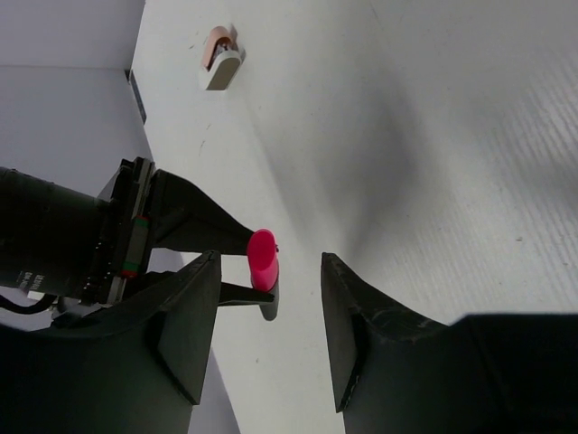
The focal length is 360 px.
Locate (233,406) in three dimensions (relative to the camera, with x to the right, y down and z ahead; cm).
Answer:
(-8.7, 33.0, 62.5)

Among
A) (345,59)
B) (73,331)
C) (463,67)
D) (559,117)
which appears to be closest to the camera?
(73,331)

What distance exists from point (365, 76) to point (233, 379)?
0.521 metres

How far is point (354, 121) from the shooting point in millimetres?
272

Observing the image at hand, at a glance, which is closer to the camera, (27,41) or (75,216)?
(75,216)

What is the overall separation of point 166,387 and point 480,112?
0.674ft

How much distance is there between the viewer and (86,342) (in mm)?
52

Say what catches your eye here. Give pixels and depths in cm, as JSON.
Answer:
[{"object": "white table", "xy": [452, 136], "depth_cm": 21.3}]

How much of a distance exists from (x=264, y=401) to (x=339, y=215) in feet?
1.142

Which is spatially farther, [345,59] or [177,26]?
[177,26]

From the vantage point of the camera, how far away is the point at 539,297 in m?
0.192

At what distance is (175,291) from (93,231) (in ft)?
0.337

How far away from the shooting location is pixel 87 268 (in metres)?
0.175

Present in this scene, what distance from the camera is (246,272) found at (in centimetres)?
47.2

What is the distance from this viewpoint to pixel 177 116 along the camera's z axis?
0.555 meters

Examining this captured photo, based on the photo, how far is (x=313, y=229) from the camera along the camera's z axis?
0.339 m

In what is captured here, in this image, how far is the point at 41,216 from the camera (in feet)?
0.543

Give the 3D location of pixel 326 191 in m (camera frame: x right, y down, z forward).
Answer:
(0.039, -0.026, 0.314)
